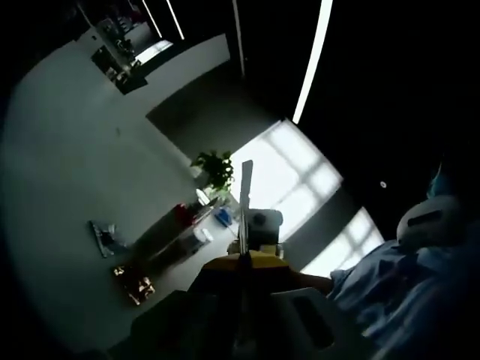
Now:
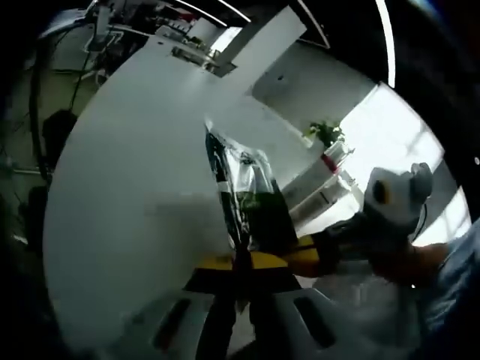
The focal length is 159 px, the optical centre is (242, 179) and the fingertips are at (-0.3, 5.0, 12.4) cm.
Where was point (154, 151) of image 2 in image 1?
out of view
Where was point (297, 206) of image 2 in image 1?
[157, 254]
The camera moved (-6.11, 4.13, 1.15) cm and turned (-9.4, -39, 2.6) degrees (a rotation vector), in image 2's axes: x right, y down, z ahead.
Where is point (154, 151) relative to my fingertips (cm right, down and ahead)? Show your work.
In image 1: out of view, so can't triangulate
Depth ≈ 18.2 cm
Right of the camera ≈ -11.5 cm
Down from the camera ≈ -3.6 cm
From the fingertips = (right, down, depth) − fingertips = (-11.5, -3.6, 18.2) − (-0.3, 5.0, 12.4) = (-11.2, -8.6, 5.8) cm
Would closing now pinch that exact spot? no
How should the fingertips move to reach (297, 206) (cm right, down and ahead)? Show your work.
In image 1: (157, 254)
Lens distortion: too large to triangulate
Depth ≈ 27.2 cm
Right of the camera ≈ 9.8 cm
Down from the camera ≈ 4.8 cm
From the fingertips = (right, down, depth) − fingertips = (9.8, 4.8, 27.2) − (-0.3, 5.0, 12.4) = (10.1, -0.2, 14.8) cm
Would closing now pinch that exact spot? no
